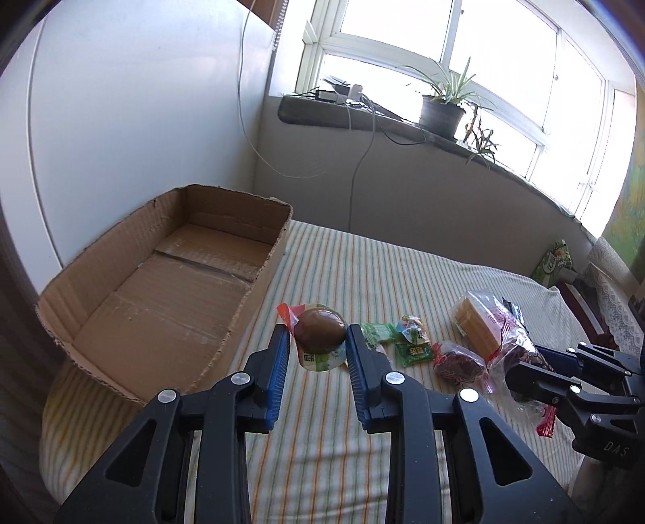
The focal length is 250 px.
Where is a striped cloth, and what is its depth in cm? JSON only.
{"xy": [319, 468], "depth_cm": 12.8}
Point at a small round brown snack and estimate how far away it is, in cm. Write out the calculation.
Pixel: (319, 331)
Edges: (293, 330), (345, 330)
Size in pixels = 345 - 293 = 52 px
Physical size ≈ 2.5 cm
Depth = focal length · physical size / size in pixels = 250 · 2.5 / 52 = 12.0 cm
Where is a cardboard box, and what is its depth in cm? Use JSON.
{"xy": [155, 306], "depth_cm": 19.9}
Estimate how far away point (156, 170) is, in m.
0.25
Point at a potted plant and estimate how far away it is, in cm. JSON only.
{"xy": [442, 111], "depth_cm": 53.1}
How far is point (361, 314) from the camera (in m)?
0.26
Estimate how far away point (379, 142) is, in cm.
58.5
